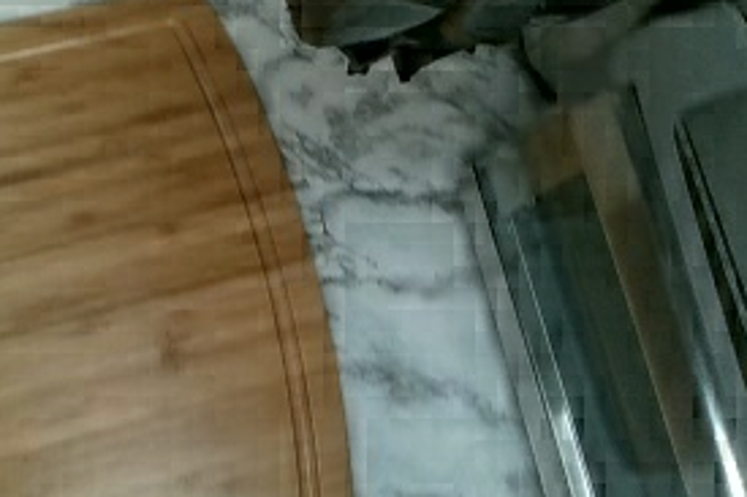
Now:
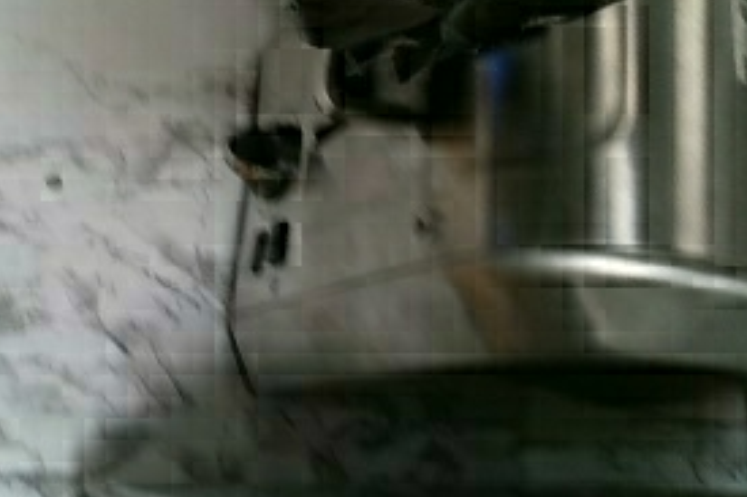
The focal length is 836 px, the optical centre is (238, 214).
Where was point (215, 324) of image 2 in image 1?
[512, 74]
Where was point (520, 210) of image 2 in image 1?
out of view
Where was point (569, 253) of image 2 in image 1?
out of view
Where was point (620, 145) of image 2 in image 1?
out of view
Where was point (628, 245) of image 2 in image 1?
out of view
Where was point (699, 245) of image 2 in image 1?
out of view
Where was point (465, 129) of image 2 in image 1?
out of view
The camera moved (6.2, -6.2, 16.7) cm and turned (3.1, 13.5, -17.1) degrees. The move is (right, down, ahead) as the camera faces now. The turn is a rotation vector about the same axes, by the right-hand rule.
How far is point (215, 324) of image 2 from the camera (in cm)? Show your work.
In image 1: (512, 74)
Lens distortion: small
Corrected for the turn = (512, 74) rotated by (-3.1, -13.5, 17.1) degrees = (328, 179)
Shift in y = 179 − 324 = -145 px
Pixels from centre = 179 − 214 = -35 px
Depth = (focal length × move down − pixels from centre × move ahead) ÷ shift = (836 × (-6.2) − (-35) × 16.7) ÷ (-145) = (-5183.2 − (-584.5)) ÷ (-145) = -4598.7 ÷ (-145) = 31.7 cm
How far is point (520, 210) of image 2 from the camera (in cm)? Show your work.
In image 1: out of view, so can't triangulate
Estimated depth ≈ 18.2 cm
